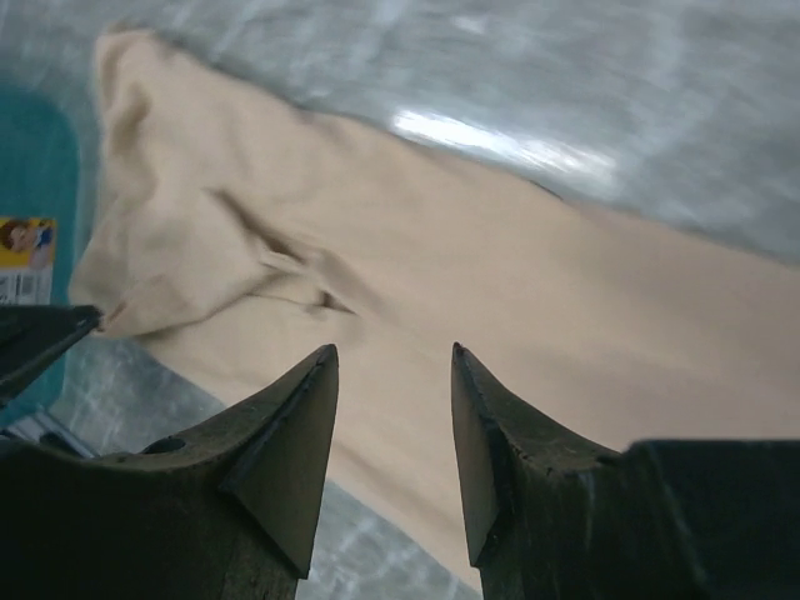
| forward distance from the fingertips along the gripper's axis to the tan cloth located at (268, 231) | 148mm |
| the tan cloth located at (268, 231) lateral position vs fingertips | 85mm to the left |
